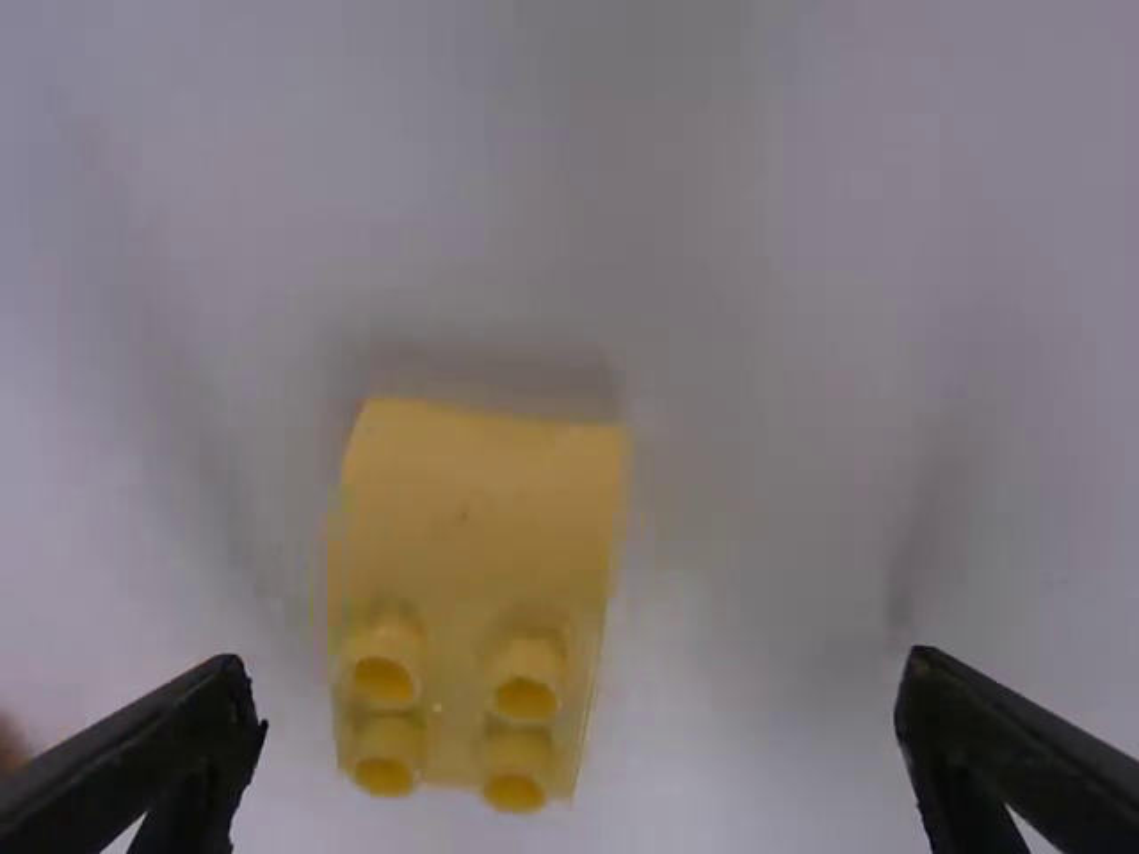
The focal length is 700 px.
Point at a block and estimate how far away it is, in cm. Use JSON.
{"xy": [472, 525], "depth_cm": 7.7}
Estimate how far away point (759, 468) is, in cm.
9.3
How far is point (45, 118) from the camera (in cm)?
7.7
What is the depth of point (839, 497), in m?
0.094
